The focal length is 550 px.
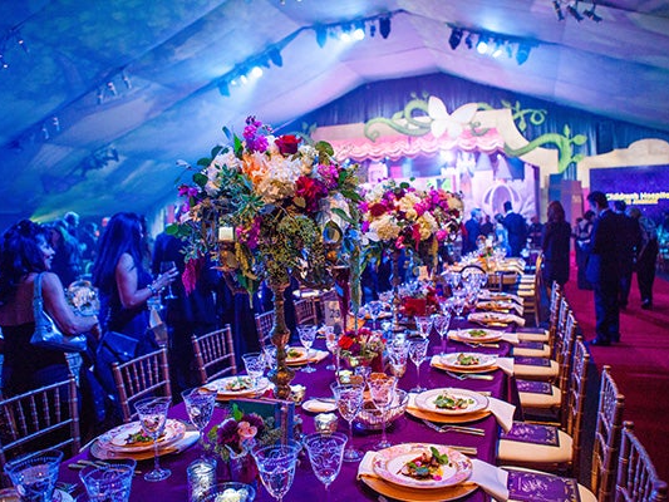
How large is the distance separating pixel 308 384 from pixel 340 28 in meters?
9.14

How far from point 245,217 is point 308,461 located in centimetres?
81

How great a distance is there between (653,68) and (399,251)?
634 centimetres

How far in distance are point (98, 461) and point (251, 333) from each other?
3108 mm

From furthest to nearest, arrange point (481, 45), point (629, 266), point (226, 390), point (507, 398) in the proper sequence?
point (481, 45) > point (629, 266) > point (507, 398) > point (226, 390)

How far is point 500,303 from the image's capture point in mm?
4327

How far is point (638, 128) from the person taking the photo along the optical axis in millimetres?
12695

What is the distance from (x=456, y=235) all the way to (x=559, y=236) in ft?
12.1

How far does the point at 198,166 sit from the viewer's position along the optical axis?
79.1 inches

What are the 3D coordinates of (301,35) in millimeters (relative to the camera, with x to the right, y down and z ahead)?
(-610, -4046, 10272)

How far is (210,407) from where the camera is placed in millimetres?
1677

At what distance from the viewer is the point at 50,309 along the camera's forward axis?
117 inches

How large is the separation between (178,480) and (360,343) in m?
0.91

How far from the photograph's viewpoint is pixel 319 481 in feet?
5.07

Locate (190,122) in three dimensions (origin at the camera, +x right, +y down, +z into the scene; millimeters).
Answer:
(-3049, -2722, 11633)

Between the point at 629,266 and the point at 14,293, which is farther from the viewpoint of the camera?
the point at 629,266

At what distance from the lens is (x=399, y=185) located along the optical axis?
378 cm

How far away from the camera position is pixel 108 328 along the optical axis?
3690 millimetres

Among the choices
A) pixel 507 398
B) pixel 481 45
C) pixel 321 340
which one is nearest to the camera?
pixel 507 398

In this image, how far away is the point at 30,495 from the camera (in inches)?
51.7

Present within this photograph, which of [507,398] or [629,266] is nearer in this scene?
[507,398]

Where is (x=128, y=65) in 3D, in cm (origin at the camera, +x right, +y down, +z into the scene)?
(-301, -271, 808)

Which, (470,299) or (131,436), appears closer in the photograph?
(131,436)
